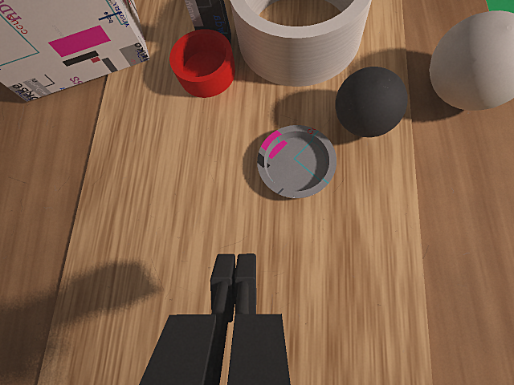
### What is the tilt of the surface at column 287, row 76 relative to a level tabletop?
90°

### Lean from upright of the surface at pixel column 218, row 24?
0°

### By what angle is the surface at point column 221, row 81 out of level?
88°

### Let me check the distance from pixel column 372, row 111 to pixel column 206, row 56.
13.4 cm

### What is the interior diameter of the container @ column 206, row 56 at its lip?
3.6 cm

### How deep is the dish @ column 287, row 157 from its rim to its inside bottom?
0.6 cm

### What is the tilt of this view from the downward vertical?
18°

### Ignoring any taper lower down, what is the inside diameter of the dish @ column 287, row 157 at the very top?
4.2 cm

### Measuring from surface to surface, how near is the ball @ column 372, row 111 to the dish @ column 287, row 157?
1.2 cm

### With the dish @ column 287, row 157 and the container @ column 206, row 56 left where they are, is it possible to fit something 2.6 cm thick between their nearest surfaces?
yes

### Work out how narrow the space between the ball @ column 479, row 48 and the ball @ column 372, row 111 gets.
2.1 cm

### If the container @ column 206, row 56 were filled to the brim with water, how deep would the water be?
1.6 cm

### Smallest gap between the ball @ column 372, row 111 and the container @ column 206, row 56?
7.7 cm

